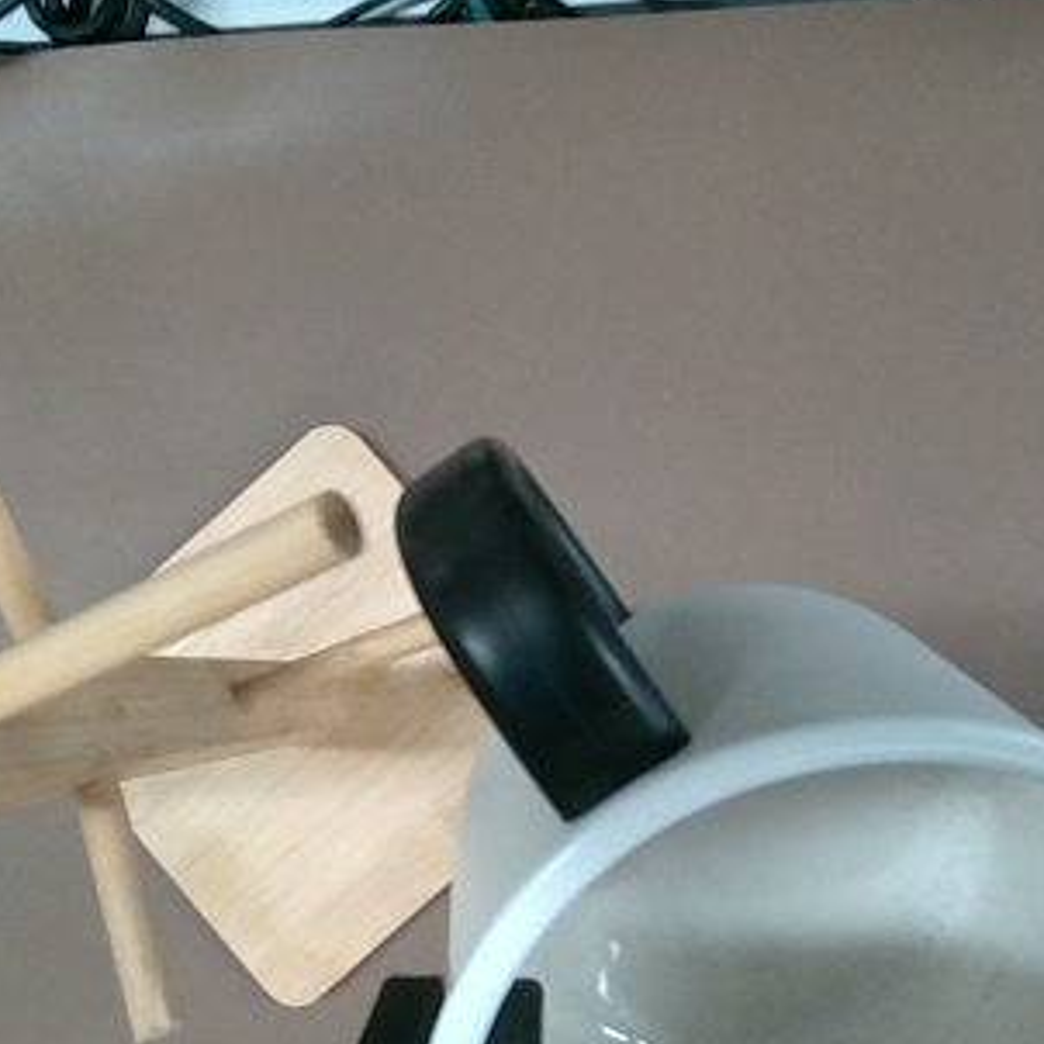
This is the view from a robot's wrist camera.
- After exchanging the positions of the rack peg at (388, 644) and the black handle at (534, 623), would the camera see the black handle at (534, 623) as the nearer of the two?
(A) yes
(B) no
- B
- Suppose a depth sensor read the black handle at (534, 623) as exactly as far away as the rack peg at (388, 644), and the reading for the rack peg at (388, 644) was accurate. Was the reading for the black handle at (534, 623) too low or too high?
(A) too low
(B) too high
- B
